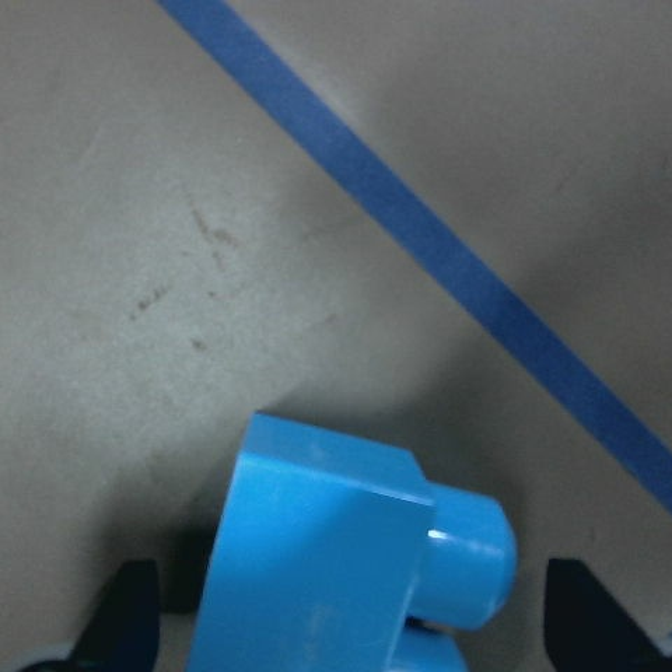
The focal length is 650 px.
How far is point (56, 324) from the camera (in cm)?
14.4
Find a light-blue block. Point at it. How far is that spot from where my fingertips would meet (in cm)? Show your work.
Where the fingertips would meet: pixel (356, 571), depth ≈ 16.0 cm
Light-blue block: pixel (340, 545), depth ≈ 11.9 cm
Forward = object depth - fingertip depth = 11.9 - 16.0 = -4.1 cm
Right of the fingertips ≈ -0.6 cm
Down from the fingertips ≈ -2.0 cm
Distance = sqrt(forward^2 + right^2 + down^2) = sqrt((-4.1)^2 + (-0.6)^2 + (-2.0)^2) = 4.6 cm
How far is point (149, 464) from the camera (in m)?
0.149
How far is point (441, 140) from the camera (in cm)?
13.8
